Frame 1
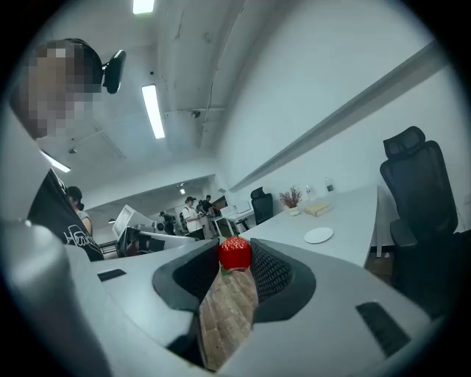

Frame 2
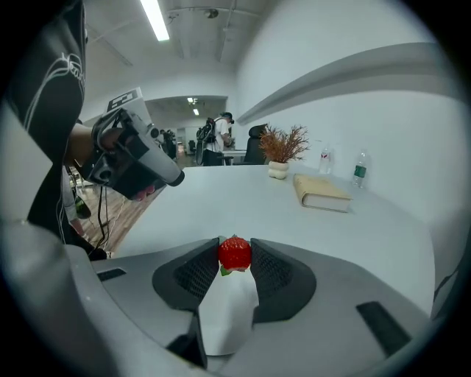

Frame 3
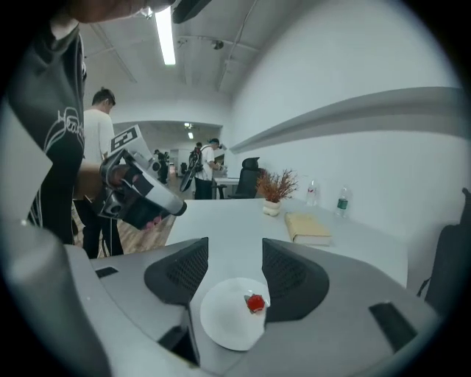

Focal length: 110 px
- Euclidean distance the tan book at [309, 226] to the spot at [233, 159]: 2.66 m
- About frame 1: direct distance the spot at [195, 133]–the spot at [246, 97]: 1.86 m
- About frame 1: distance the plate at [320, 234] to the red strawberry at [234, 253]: 0.61 m
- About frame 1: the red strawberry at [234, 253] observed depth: 0.10 m
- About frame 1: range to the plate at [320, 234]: 0.47 m
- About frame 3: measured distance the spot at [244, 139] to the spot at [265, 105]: 0.73 m
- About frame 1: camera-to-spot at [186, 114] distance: 2.10 m
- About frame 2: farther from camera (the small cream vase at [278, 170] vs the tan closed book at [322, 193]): the small cream vase
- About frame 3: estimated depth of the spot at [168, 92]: 2.09 m
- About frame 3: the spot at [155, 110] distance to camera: 2.10 m
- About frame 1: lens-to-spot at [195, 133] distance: 2.87 m
